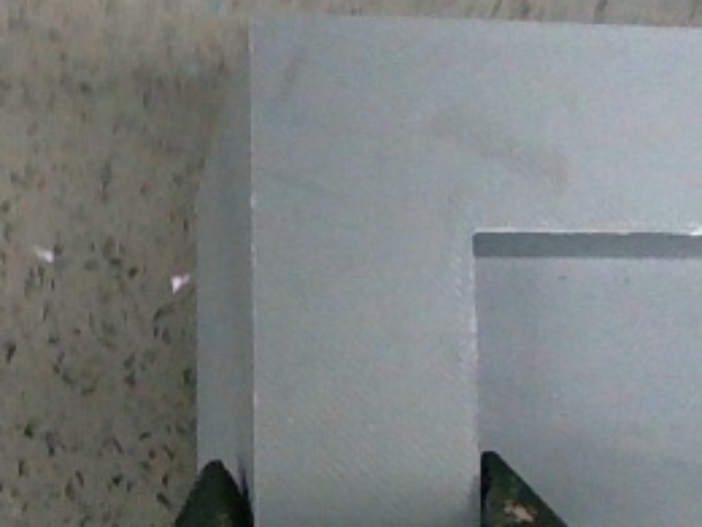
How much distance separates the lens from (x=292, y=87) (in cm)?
9.6

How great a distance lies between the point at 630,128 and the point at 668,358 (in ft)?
0.083

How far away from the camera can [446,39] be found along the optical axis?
0.099 metres

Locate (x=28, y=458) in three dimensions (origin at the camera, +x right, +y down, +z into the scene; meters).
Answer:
(-0.054, 0.032, 0.174)

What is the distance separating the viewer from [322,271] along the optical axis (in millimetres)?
94

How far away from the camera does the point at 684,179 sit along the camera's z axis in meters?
0.103

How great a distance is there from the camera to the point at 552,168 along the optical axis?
0.100 metres

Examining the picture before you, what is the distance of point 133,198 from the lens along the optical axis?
0.616ft

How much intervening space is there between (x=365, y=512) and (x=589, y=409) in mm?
30

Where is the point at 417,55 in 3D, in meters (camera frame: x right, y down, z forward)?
(0.006, -0.019, 0.098)

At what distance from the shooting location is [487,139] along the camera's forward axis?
99 mm

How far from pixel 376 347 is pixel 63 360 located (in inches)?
3.93

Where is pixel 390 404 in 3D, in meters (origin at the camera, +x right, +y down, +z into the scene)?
(0.003, 0.012, 0.093)

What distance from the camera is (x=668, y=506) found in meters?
0.111

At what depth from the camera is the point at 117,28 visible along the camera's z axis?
0.635 ft

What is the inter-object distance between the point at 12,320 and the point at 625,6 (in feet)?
0.440
